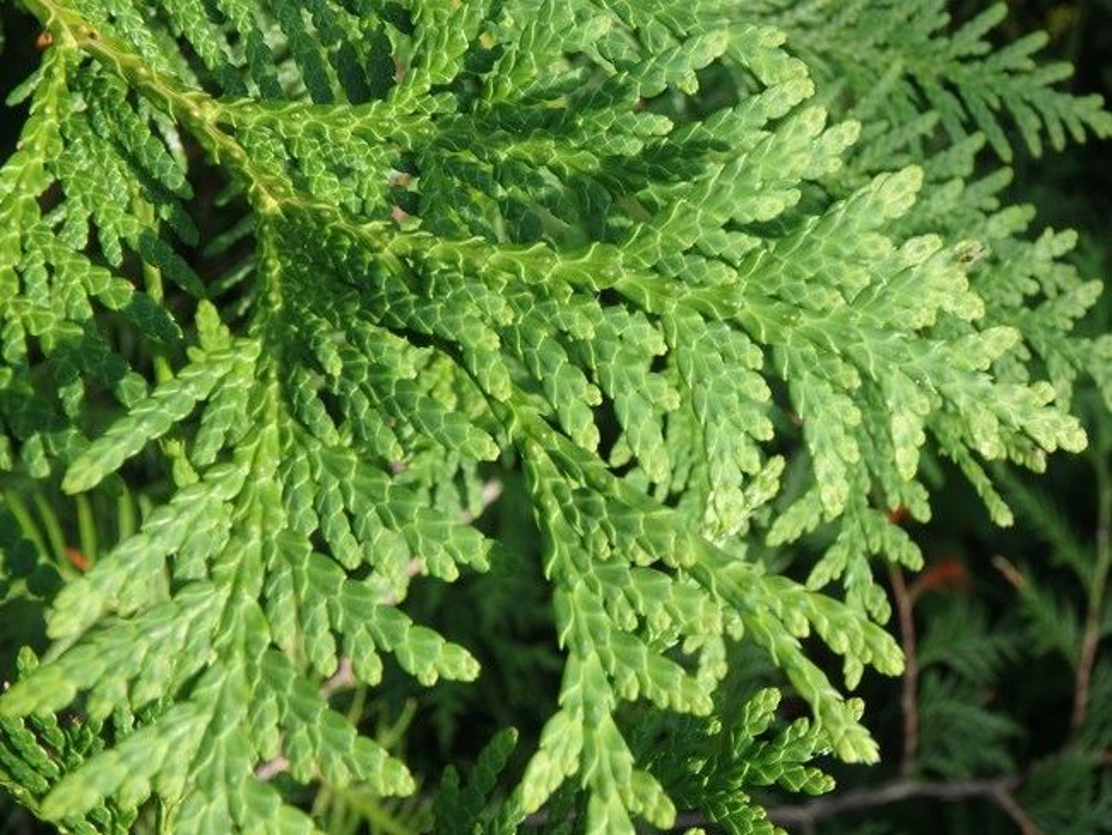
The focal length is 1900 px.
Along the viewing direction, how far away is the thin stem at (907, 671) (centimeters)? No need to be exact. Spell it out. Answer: Twenty-one centimetres.
